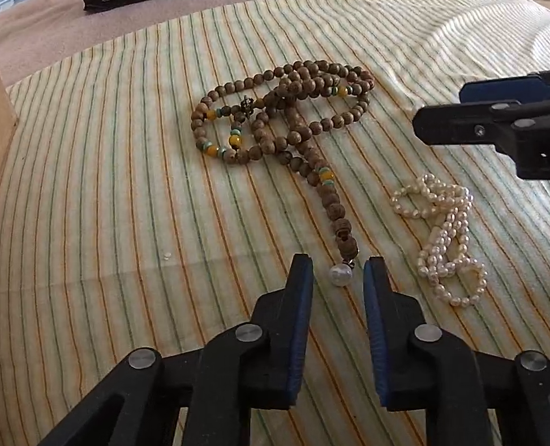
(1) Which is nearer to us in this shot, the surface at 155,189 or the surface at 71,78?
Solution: Looks like the surface at 155,189.
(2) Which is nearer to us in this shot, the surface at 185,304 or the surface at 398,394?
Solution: Looks like the surface at 398,394.
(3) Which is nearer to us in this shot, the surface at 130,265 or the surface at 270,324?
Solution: Looks like the surface at 270,324.
